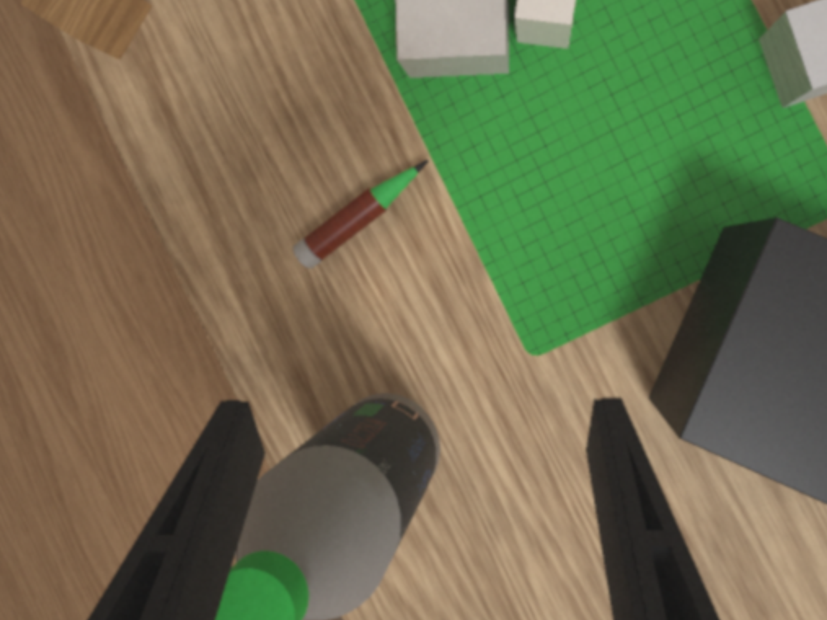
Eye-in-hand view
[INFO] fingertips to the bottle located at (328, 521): 148 mm
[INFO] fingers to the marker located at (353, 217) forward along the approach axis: 241 mm
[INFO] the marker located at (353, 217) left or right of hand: Left
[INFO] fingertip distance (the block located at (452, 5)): 289 mm
